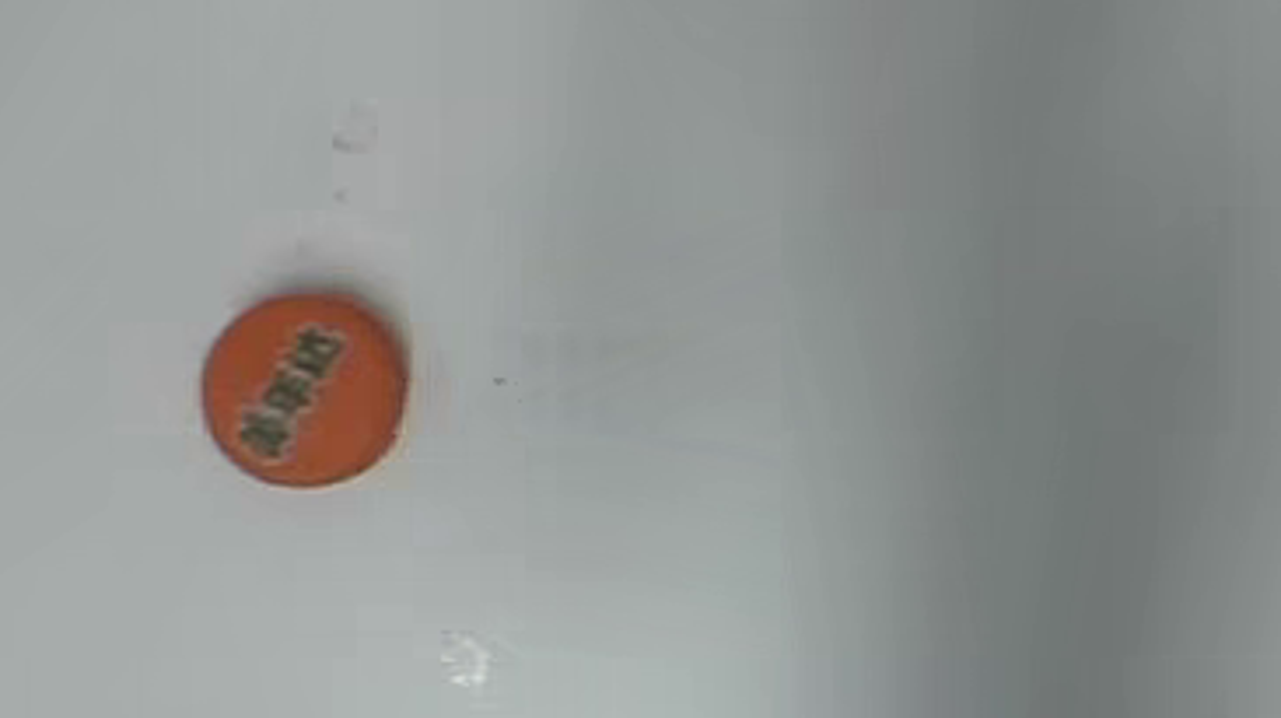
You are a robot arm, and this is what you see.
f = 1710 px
Q: Tell me how wide the orange cap is. (in centimeters) Return JSON.
A: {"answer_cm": 2.9}
Q: Along the viewing direction, how far away is the orange cap? (in centimeters) Return JSON.
A: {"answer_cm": 25.0}
